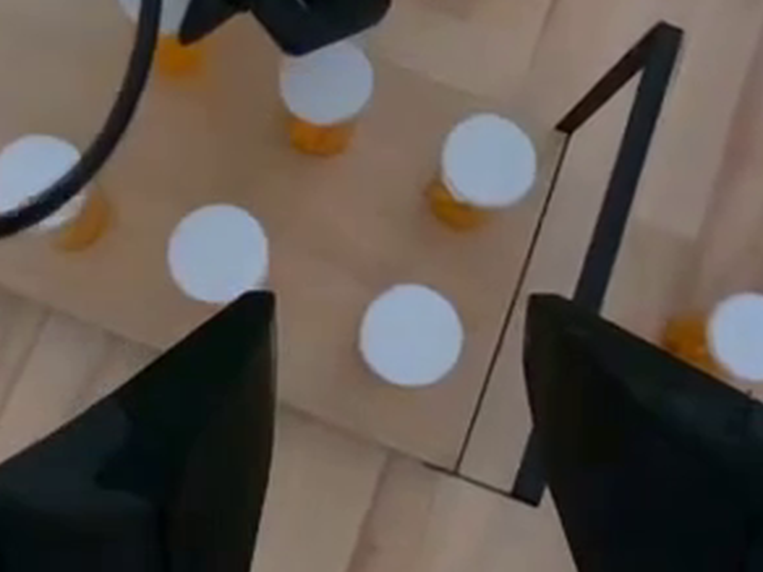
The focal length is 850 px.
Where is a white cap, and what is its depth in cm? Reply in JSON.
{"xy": [411, 325], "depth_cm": 38.1}
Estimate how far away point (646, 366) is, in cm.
8.3
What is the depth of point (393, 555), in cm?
45.9
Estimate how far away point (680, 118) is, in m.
0.540
